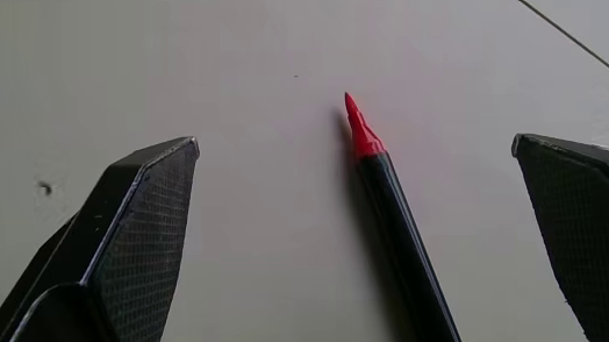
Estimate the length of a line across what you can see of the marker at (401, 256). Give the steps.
True size ≈ 1.0 cm
Opposite edges: (389, 262), (424, 248)
Size in pixels = √((424 − 389)² + (262 − 248)²) = 38 px
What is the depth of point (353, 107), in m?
0.15
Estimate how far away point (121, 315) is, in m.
0.06
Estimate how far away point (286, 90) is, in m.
0.16
